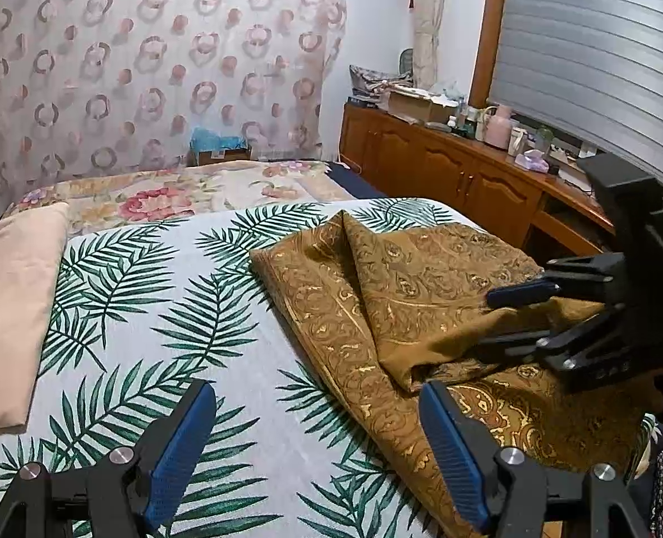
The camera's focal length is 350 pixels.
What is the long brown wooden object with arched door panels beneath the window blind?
It is a low wooden cabinet.
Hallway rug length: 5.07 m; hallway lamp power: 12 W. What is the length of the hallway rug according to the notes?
The hallway rug is 5.07 m long.
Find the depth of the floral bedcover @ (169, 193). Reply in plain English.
The floral bedcover @ (169, 193) is at a depth of 105.4 centimeters.
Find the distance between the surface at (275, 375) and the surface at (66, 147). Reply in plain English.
A straight line from the surface at (275, 375) to the surface at (66, 147) would be 189.3 centimeters long.
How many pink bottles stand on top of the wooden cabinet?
One
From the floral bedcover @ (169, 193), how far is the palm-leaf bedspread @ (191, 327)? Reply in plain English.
Measured point to point, the floral bedcover @ (169, 193) and the palm-leaf bedspread @ (191, 327) are 98.5 centimeters apart.
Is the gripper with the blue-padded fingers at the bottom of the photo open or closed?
Open
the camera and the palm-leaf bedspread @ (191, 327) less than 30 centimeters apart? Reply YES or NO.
YES.
